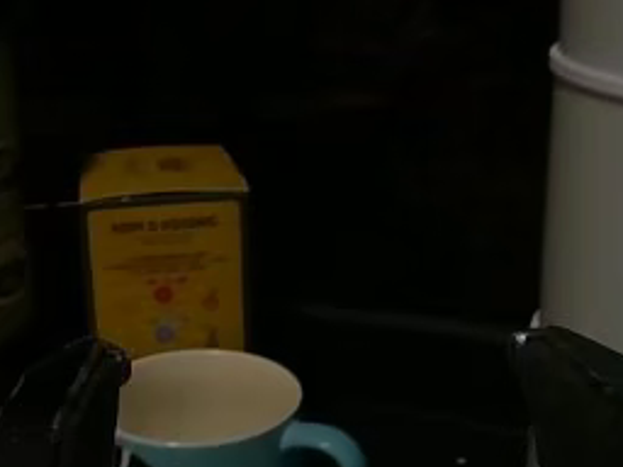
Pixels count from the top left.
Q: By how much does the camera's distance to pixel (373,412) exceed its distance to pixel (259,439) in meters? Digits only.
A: 0.170
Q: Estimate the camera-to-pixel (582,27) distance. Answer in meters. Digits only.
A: 0.266
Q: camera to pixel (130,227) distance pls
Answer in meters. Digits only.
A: 0.436
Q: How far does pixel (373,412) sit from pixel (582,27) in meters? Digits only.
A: 0.311
